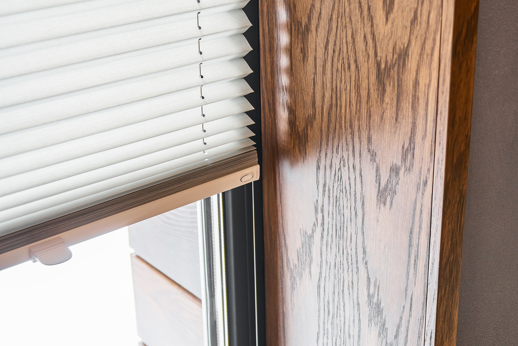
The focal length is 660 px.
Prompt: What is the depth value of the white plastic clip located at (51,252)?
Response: 597 mm

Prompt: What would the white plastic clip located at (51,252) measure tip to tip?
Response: 38 mm

